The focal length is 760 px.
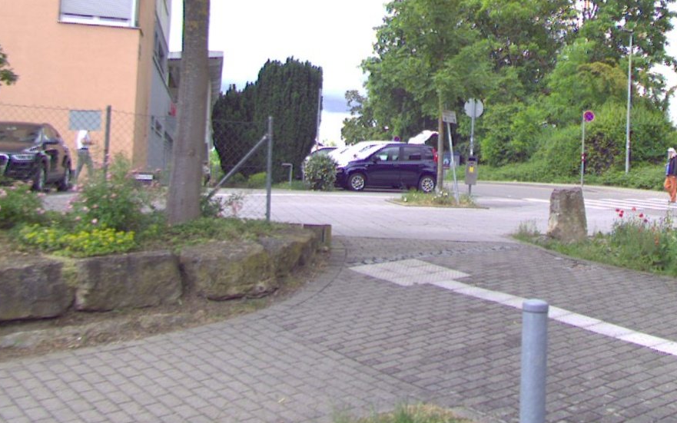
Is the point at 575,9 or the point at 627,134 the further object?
the point at 575,9

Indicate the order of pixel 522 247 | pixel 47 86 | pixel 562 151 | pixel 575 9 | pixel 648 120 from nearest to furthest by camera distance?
pixel 522 247
pixel 47 86
pixel 648 120
pixel 562 151
pixel 575 9

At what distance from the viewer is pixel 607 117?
31.9 metres

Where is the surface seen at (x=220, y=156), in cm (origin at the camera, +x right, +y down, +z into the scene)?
(-513, -238, 3438)

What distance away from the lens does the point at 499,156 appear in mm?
41304

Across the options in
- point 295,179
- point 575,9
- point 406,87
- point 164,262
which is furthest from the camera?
point 575,9

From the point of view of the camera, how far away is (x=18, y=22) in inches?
907

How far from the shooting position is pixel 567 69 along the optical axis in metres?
36.8

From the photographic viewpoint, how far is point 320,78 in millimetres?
25061

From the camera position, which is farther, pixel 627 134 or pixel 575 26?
pixel 575 26

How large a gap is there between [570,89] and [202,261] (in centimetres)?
3736

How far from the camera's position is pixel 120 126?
26.3 feet

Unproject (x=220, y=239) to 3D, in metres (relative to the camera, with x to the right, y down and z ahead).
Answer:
(-1.01, 0.23, 6.85)

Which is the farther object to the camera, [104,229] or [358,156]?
[358,156]

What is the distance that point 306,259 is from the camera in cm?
774

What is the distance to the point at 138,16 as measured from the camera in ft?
81.4

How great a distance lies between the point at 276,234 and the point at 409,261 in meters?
1.46

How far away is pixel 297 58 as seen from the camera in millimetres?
24951

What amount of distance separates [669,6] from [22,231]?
43.7 metres

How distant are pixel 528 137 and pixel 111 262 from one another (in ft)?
114

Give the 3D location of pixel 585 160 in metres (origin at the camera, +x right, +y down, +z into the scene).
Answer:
(9.77, -1.92, 29.38)

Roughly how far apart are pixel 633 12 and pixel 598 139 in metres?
17.4

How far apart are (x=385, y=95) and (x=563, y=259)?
144 ft
